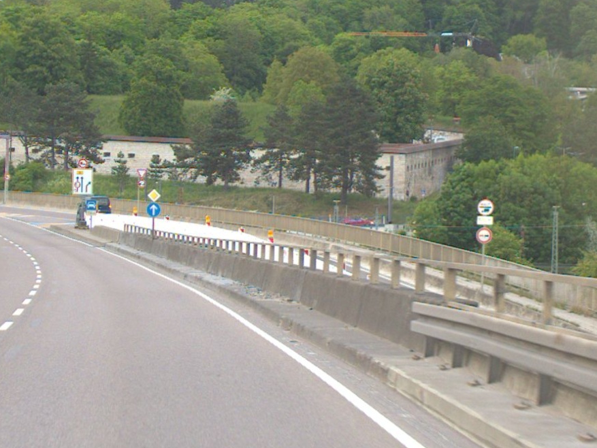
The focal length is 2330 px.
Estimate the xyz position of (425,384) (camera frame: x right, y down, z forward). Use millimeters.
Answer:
(1137, 1432, 21070)

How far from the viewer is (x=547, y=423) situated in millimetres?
16333

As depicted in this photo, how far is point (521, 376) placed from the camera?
19709mm

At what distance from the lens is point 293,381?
22.9 metres

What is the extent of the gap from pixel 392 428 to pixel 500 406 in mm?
849

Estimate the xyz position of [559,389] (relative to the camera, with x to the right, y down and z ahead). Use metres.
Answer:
(1.93, 1.22, 17.33)

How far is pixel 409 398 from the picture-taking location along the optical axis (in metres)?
20.7

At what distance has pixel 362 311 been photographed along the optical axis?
33664 millimetres

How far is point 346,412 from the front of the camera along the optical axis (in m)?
19.3

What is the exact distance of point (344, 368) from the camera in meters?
25.1

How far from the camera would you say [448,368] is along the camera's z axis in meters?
22.2

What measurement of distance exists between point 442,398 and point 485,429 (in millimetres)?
2723

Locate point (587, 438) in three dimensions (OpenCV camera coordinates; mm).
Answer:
(1855, 1371, 15101)

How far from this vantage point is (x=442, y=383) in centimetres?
2006
